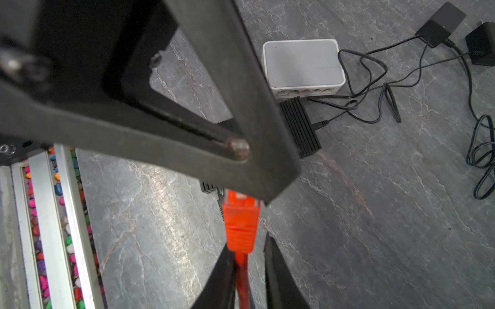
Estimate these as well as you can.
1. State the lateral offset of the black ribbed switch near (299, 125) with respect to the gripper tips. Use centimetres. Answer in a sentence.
The side-to-side move that centers the gripper on the black ribbed switch near (299, 125) is 6.0 cm to the right.
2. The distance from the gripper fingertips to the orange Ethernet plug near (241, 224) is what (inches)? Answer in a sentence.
Measured at the fingertips, my distance to the orange Ethernet plug near (241, 224) is 1.6 in.
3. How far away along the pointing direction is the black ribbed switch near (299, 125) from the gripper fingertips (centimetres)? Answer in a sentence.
The gripper's remaining advance to be level with the black ribbed switch near (299, 125) is 13.0 cm.
